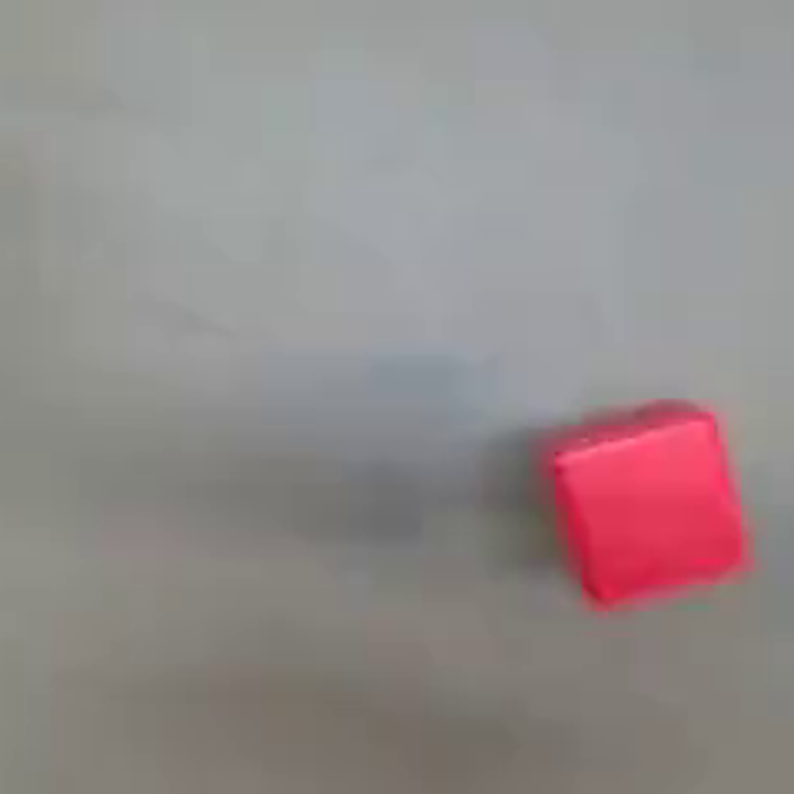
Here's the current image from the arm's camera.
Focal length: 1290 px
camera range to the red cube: 375 mm
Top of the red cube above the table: 102 mm
